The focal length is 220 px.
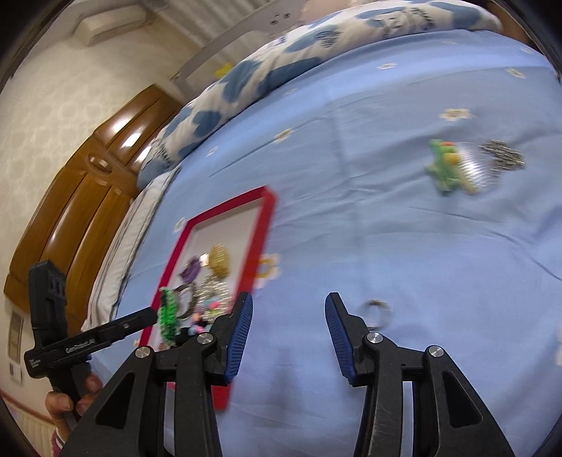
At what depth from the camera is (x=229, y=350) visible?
0.246ft

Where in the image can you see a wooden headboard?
(87, 210)

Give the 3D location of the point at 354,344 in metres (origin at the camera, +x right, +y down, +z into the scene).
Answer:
(0.026, 0.039, 0.074)

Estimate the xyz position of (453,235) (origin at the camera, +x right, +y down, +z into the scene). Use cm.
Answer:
(14.3, -0.6, 14.4)

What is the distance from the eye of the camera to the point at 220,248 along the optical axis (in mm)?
289

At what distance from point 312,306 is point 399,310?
0.255 feet

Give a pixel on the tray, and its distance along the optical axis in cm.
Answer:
(260, 239), 26.3 cm

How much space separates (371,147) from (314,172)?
88mm

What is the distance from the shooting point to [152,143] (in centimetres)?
93.2

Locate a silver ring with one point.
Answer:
[378,312]

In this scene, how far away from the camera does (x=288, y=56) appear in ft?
1.86

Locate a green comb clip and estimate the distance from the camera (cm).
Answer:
[446,168], 16.7 cm

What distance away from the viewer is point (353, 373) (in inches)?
2.50

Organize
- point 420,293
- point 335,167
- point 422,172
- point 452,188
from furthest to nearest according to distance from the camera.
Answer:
1. point 335,167
2. point 422,172
3. point 452,188
4. point 420,293

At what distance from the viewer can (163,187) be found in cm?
75.4

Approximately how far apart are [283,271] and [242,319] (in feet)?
0.44

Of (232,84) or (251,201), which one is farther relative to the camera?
(232,84)

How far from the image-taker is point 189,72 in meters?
1.18

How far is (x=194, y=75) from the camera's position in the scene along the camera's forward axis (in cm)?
120.2

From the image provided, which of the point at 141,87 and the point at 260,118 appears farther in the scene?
the point at 141,87

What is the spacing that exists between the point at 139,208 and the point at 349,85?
803 mm
